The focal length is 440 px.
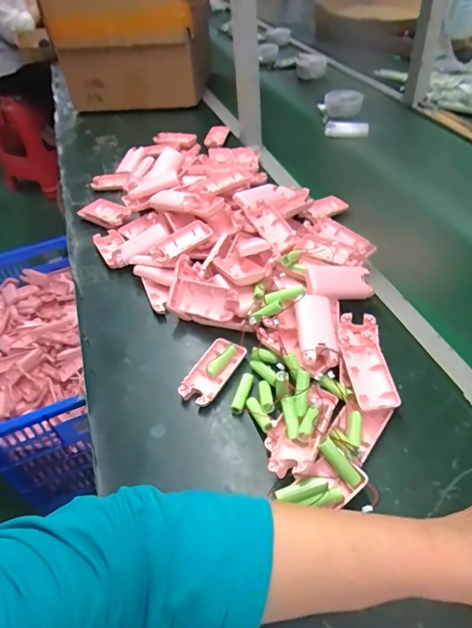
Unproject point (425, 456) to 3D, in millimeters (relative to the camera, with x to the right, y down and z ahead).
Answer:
(193, 146, 444)

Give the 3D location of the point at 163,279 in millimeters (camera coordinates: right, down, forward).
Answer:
(-106, -51, 639)

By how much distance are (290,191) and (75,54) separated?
0.706 metres

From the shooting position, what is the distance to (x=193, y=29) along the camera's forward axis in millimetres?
972

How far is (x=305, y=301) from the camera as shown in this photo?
530 millimetres

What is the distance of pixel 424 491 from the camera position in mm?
419

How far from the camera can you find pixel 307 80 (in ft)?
4.056

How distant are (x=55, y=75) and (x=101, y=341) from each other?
1232 mm

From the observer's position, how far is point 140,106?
3.771 ft

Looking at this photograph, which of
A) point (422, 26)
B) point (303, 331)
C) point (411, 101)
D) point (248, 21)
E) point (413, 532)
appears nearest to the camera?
point (413, 532)

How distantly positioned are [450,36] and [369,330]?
1.036m

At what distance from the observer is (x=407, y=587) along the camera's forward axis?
0.921 ft

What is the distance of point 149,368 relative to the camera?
21.87 inches

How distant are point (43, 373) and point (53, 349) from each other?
7.3 cm

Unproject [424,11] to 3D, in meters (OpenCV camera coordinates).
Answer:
(0.387, -0.624, 0.898)

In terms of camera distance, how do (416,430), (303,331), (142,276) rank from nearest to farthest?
(416,430)
(303,331)
(142,276)

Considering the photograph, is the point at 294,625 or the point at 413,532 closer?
the point at 413,532

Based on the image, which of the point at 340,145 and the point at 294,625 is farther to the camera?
the point at 340,145

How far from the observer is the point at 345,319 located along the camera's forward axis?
0.534 metres

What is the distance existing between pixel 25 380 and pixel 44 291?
0.394 meters

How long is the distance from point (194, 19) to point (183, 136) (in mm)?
247

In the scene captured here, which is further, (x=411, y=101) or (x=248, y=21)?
(x=411, y=101)

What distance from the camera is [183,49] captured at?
101.1 centimetres
